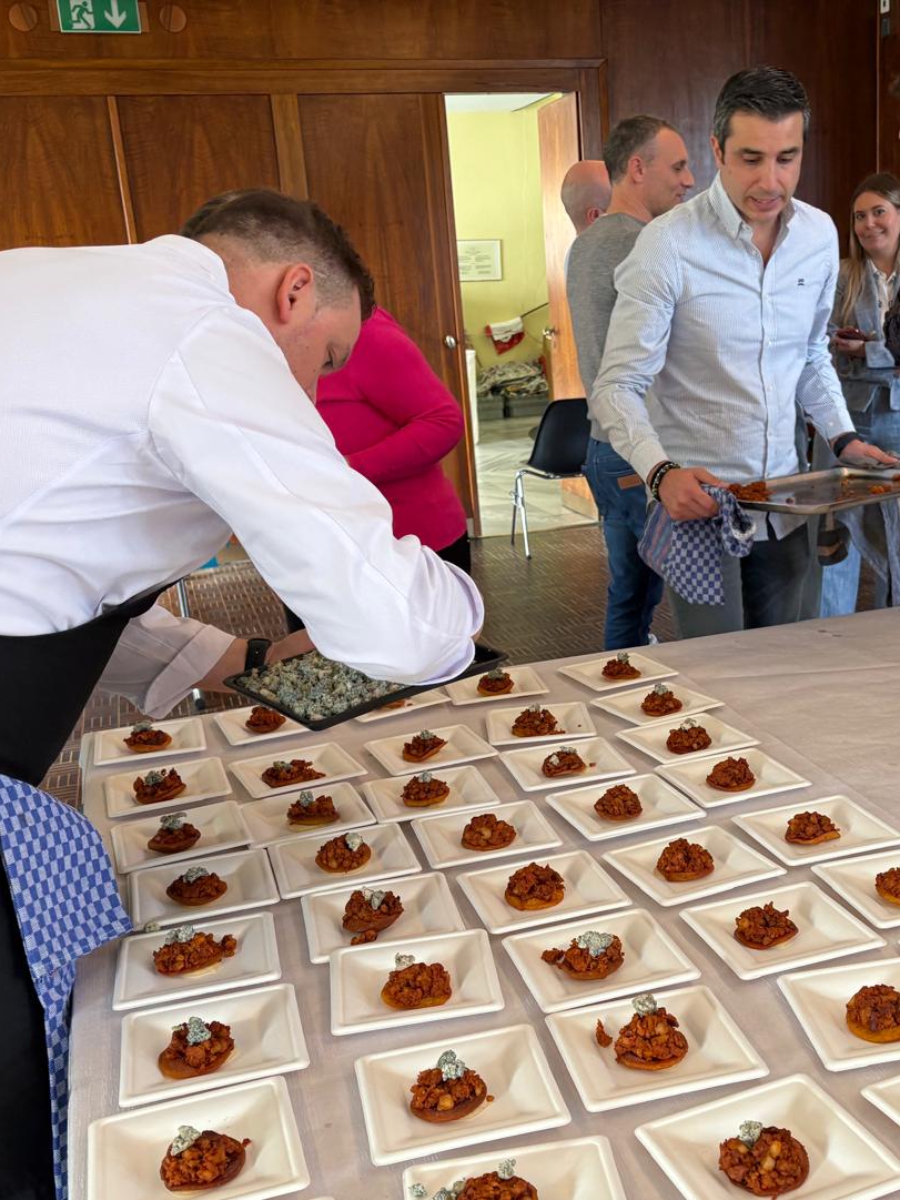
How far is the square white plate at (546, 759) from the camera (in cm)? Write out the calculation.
Endpoints: (510, 773), (621, 755)
Actual size ~ 17.5 cm
Size in the image = sqrt((621 - 510)**2 + (773 - 755)**2) = 112 px
Focal length ~ 1230 px
Distance from the camera = focal length * actual size / size in the image = 1230 * 17.5 / 112 = 192.2 cm
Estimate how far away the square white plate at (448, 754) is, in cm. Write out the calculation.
Endpoints: (374, 759), (483, 739)
Actual size ~ 18.0 cm
Size in the image = sqrt((483 - 374)**2 + (759 - 739)**2) = 111 px
Distance from the camera = focal length * actual size / size in the image = 1230 * 18.0 / 111 = 199.5 cm
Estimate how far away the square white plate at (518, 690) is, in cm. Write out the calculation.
Endpoints: (447, 693), (541, 678)
Actual size ~ 17.7 cm
Size in the image = sqrt((541 - 447)**2 + (693 - 678)**2) = 95 px
Distance from the camera = focal length * actual size / size in the image = 1230 * 17.7 / 95 = 229.2 cm
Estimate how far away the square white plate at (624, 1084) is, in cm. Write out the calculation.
Endpoints: (565, 1068), (741, 1031)
Actual size ~ 17.2 cm
Size in the image = sqrt((741 - 565)**2 + (1068 - 1031)**2) = 180 px
Distance from the camera = focal length * actual size / size in the image = 1230 * 17.2 / 180 = 117.5 cm
